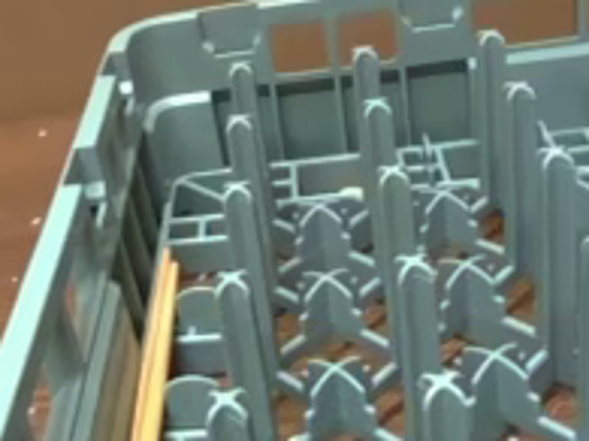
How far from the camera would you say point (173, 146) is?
0.481m

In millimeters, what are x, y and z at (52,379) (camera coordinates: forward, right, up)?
(293, -73, -48)

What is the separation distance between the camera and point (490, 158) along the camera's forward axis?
472 millimetres

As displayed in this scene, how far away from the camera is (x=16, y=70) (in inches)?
25.45

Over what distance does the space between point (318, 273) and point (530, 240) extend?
90 mm

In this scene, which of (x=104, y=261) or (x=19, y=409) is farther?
(x=104, y=261)

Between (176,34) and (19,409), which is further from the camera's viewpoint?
(176,34)

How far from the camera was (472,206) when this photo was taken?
47.2 centimetres

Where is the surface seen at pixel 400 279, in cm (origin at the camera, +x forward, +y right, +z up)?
(30.2, 3.0, -1.7)

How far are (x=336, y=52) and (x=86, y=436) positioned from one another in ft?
0.794

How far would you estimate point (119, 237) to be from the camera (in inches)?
14.58

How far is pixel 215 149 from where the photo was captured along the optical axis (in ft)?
1.602

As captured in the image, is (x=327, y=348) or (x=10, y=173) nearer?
(x=327, y=348)

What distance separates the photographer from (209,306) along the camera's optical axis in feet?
1.361

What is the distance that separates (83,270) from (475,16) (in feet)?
0.873

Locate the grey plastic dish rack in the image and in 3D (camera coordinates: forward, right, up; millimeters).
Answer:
(560, 197), at (370, 94, 9)

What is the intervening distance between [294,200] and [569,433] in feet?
0.563

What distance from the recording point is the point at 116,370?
0.352m
